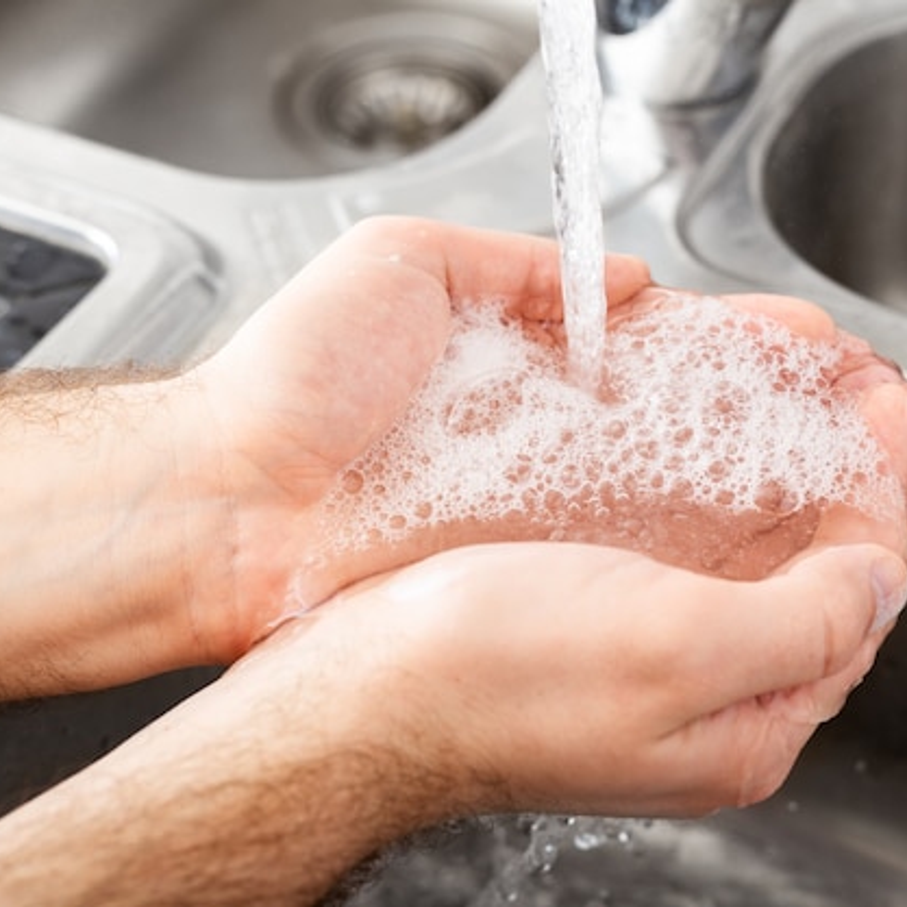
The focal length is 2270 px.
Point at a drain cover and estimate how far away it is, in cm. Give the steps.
Location: (394, 83)
Endpoints: (281, 116), (529, 46)
Apparent size = √((529 - 281)² + (116 - 46)²) = 258 px
Actual size ≈ 11.0 cm
Distance = focal length × actual size / apparent size = 2270 × 11.0 / 258 = 96.8 cm
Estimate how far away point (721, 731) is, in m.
0.58
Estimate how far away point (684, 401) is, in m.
0.68
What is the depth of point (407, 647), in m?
0.58
